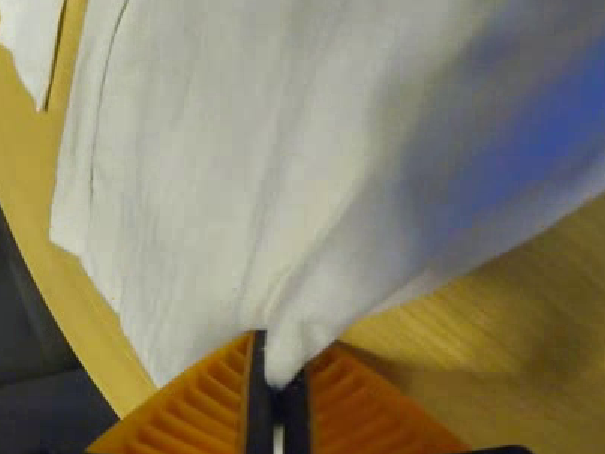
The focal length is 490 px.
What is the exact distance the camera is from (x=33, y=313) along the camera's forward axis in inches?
23.35

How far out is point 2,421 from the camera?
499 millimetres

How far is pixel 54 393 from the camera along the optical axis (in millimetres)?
559

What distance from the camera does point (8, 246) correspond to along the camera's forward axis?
1.945 feet

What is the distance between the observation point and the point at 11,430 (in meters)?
0.50
